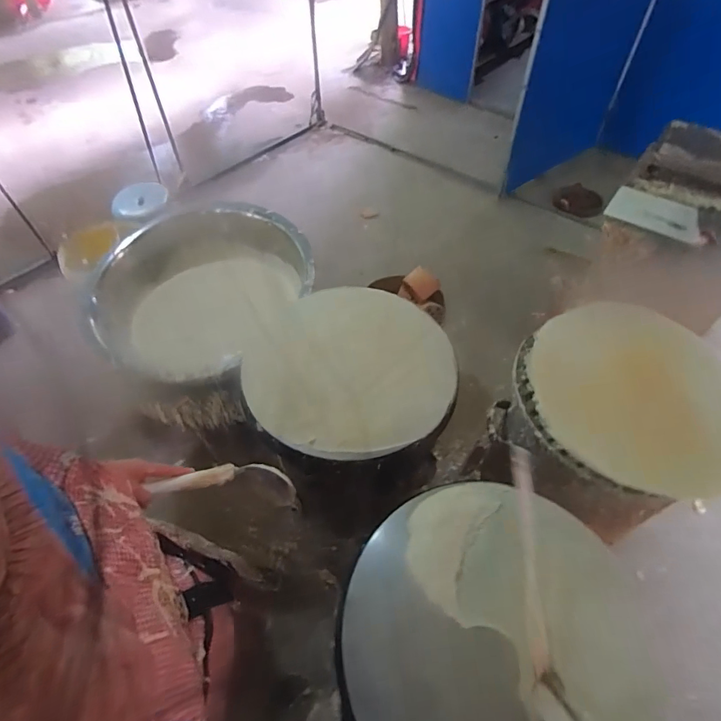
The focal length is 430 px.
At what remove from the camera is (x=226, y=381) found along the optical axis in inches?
40.91

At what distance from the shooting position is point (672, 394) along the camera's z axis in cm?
86.2

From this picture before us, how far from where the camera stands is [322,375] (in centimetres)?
77.1

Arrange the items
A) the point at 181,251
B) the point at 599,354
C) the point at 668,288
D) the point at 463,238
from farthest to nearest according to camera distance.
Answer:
the point at 463,238 > the point at 668,288 > the point at 181,251 > the point at 599,354

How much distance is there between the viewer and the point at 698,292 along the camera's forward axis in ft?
4.859

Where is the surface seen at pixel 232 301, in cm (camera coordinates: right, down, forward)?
(-35.6, -16.6, 122.0)

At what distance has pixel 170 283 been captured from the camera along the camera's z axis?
127.2cm

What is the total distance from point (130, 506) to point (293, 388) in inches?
15.39

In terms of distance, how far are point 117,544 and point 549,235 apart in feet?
7.807

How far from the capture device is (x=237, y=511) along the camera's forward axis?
1473mm

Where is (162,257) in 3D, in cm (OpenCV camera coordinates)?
(-59.7, -31.3, 132.9)

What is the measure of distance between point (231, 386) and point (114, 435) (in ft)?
0.945

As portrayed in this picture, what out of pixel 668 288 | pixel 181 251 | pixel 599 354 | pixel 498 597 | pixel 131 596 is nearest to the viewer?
pixel 131 596

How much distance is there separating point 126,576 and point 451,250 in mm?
2201

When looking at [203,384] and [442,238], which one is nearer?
[203,384]

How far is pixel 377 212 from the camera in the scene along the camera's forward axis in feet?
8.180

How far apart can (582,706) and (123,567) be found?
481mm

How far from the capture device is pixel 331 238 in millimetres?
2456

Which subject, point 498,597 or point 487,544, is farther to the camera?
point 487,544

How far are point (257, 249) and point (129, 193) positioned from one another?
4.036ft

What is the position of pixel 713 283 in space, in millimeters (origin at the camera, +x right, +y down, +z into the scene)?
(1226, -268, 1455)

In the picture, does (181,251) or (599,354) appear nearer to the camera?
(599,354)

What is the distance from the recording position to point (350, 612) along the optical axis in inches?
22.10
